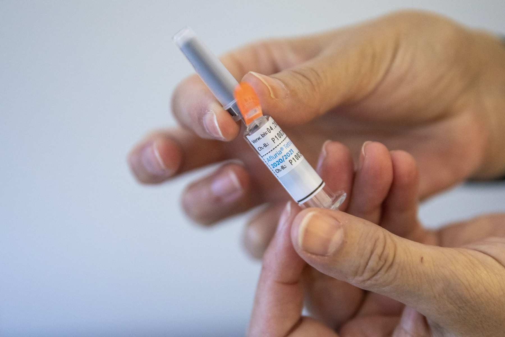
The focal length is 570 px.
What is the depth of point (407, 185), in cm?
22.5
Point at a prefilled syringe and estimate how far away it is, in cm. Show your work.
Location: (259, 128)
Edges: (179, 31), (328, 208)
Size in the image = sqrt((328 - 179)**2 + (208 - 31)**2) = 231 px
True size ~ 7.6 cm
Distance from the camera = focal length * true size / size in the image = 570 * 7.6 / 231 = 18.8 cm
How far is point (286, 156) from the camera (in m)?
0.186
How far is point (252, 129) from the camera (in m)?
0.190
